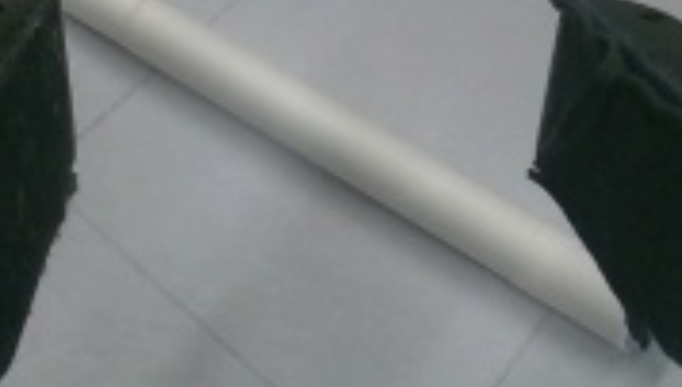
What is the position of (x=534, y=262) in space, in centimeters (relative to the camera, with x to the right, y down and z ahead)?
(3.4, 1.2, 15.3)

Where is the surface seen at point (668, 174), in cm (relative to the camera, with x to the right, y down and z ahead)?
(3.3, -0.2, 8.9)

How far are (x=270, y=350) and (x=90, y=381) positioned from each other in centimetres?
3.2

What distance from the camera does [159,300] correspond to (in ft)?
0.502

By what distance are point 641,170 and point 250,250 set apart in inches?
3.28

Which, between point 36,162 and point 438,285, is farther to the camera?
point 438,285

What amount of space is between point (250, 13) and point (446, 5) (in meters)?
0.044

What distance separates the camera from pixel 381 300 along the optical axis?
0.515 feet

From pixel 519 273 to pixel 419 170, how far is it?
0.084 ft

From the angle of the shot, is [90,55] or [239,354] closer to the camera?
[239,354]

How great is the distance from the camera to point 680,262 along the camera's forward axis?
88mm

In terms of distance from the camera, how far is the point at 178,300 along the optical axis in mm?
153

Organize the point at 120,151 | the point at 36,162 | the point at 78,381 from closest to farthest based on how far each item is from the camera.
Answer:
1. the point at 36,162
2. the point at 78,381
3. the point at 120,151

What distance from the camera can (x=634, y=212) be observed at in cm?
9.5

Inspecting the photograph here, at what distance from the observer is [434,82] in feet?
0.586

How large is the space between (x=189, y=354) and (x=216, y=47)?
0.061m

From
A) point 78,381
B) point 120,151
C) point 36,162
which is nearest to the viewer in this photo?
point 36,162

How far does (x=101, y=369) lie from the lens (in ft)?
0.480

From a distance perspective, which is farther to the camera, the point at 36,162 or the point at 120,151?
the point at 120,151

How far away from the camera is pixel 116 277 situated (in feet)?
0.506

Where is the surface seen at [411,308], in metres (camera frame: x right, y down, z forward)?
(0.012, 0.021, 0.157)

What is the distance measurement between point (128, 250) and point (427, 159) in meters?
0.059

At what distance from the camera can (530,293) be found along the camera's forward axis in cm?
15.7
